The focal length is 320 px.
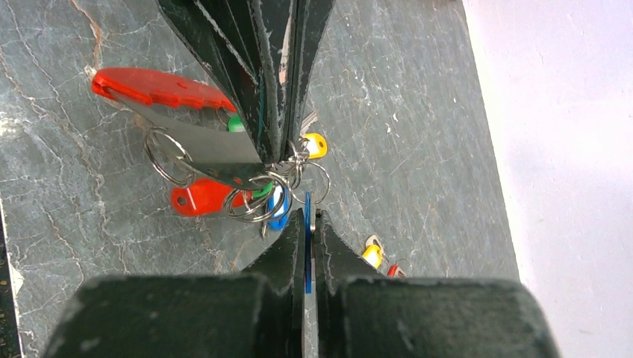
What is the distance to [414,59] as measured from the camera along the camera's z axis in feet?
1.481

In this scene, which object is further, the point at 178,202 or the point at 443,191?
the point at 443,191

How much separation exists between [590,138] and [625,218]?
144 millimetres

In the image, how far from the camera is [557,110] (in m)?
0.578

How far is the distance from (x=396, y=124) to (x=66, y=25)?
318mm

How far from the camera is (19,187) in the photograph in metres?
0.147

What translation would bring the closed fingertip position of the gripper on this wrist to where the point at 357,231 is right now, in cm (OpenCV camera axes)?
(4.2, 3.2, 15.7)

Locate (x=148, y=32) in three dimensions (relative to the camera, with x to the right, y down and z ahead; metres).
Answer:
(-0.104, -0.092, 0.200)

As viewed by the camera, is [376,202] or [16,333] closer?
[16,333]

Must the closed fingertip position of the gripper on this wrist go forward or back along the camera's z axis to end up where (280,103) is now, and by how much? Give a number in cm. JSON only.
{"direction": "back", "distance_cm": 3.4}

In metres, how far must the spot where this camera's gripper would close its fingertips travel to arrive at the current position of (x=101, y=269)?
0.112

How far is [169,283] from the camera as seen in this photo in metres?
0.034

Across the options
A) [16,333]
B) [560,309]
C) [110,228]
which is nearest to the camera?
[16,333]

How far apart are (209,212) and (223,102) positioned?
75 mm

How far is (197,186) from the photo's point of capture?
186 millimetres

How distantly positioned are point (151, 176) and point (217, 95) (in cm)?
6.8

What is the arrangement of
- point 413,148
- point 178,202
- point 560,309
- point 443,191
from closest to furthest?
1. point 178,202
2. point 413,148
3. point 443,191
4. point 560,309

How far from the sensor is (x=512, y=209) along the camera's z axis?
0.637 m

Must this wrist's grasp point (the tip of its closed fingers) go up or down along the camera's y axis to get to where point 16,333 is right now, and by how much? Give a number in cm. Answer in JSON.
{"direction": "down", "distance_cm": 5.0}

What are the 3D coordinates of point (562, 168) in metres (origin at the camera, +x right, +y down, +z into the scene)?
(0.451, -0.020, 0.583)

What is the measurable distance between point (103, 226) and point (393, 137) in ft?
0.990

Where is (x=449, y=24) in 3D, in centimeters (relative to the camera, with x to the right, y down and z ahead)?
(24.0, -27.8, 57.1)

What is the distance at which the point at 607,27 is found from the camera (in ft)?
1.715

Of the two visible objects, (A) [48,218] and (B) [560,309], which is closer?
(A) [48,218]

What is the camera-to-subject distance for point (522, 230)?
636mm

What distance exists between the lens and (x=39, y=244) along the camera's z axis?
14.9 centimetres

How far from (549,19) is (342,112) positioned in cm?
51.5
